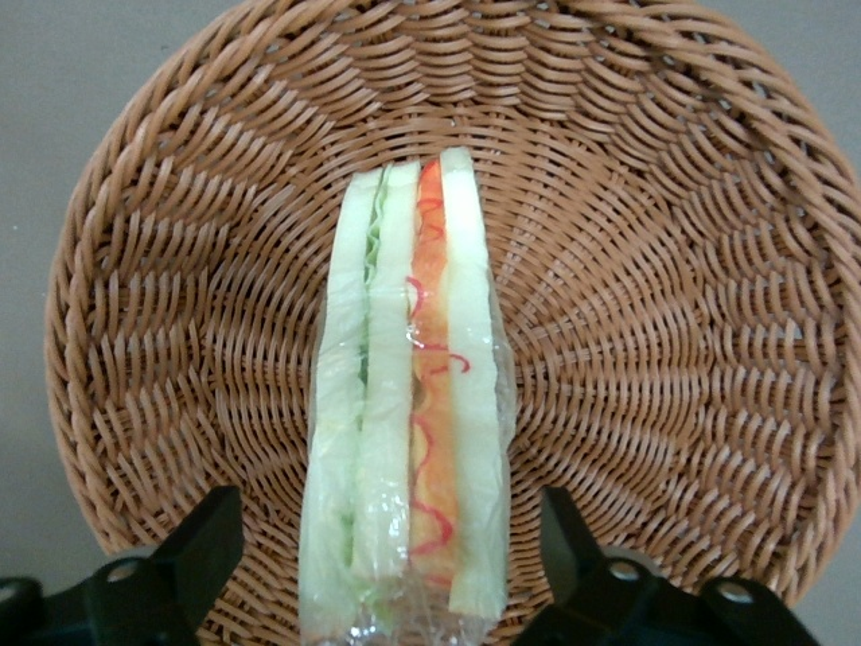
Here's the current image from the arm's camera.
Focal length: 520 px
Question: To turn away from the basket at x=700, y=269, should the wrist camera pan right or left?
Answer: left

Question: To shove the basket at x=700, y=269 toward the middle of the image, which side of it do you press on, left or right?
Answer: right

